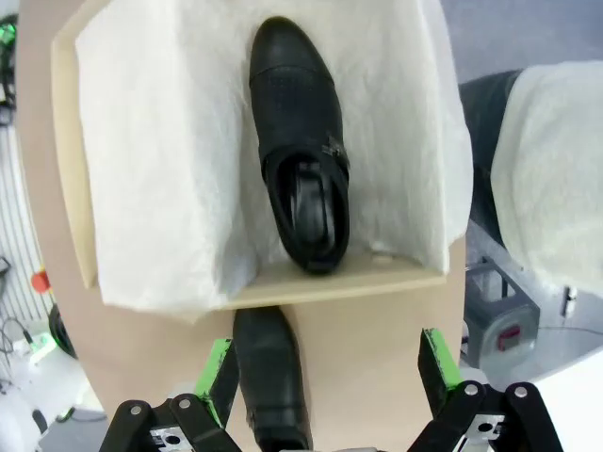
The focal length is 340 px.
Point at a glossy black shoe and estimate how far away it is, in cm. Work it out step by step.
Location: (294, 96)
Endpoints: (259, 151), (342, 138)
Size in the image = sqrt((342 - 259)^2 + (151 - 138)^2) = 84 px
Real size ≈ 7.6 cm
Distance = focal length * real size / size in the image = 340 * 7.6 / 84 = 30.8 cm
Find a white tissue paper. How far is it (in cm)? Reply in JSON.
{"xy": [187, 233], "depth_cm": 28.4}
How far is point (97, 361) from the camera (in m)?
0.46
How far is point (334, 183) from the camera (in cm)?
28.9
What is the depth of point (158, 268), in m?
0.30
